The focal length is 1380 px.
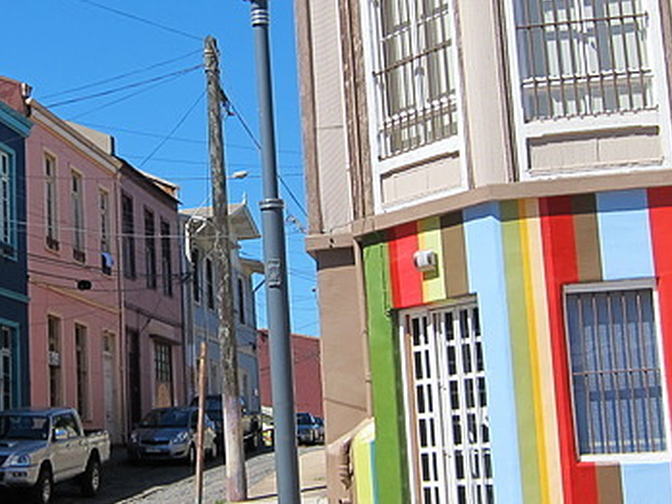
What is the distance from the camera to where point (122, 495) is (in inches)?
946

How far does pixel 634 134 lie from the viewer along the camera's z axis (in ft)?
45.9

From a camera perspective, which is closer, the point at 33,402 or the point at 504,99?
the point at 504,99

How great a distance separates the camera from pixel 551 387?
13599 millimetres

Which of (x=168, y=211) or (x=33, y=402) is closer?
(x=33, y=402)

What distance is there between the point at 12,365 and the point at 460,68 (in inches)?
774

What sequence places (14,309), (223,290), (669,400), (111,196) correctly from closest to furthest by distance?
1. (669,400)
2. (223,290)
3. (14,309)
4. (111,196)

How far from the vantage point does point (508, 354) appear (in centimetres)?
1366

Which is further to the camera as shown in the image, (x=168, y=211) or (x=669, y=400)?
(x=168, y=211)

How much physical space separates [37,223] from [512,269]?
21.1m

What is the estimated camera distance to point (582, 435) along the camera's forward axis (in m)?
13.6

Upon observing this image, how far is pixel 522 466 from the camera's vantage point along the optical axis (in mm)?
13549

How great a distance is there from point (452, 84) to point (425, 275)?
2.01m

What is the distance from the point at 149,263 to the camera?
1626 inches

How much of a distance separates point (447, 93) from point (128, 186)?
26.0 meters

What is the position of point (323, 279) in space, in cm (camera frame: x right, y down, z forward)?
(-15, 32, 1634)

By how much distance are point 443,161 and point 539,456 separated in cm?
318

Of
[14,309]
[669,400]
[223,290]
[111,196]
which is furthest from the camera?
[111,196]

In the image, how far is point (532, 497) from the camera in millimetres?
13494

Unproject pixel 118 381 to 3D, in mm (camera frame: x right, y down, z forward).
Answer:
(-6070, 3623, 38280)

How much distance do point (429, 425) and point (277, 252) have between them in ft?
15.8

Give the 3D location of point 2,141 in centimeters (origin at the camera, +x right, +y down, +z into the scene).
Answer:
(-760, -251, 3093)

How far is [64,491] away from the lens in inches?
1001
